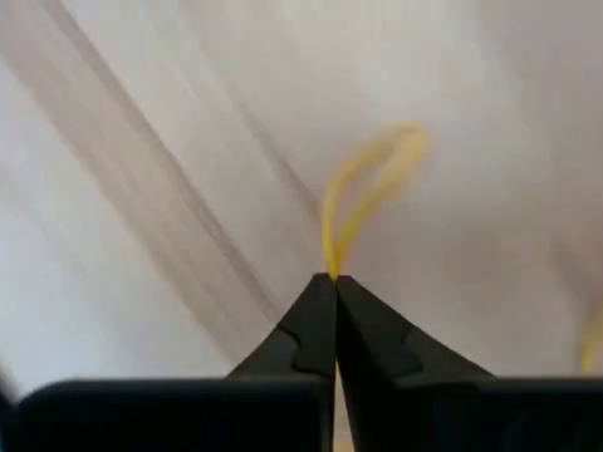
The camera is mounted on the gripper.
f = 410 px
Find the real distance, not the image one, between point 28,103 and point 47,102. Answer in centimetres. Reply in plain English.
Answer: Looks like 0.6cm.
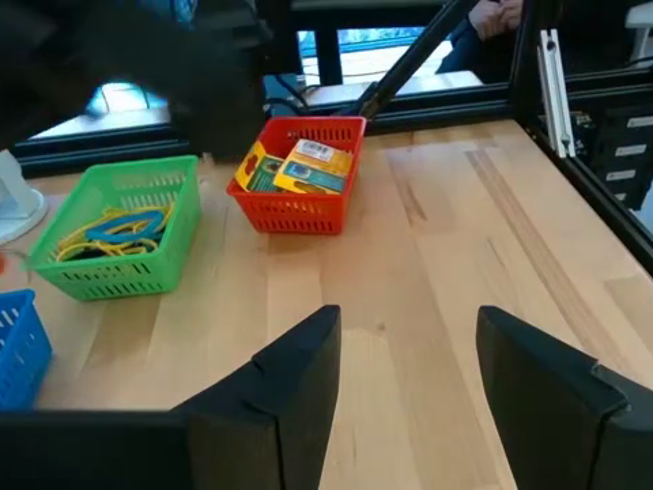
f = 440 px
Find the real distance, not the image one, between point 618,332 and point 425,90. Answer in centimetres. Reply in plain English.
Answer: Looks like 44.5cm.
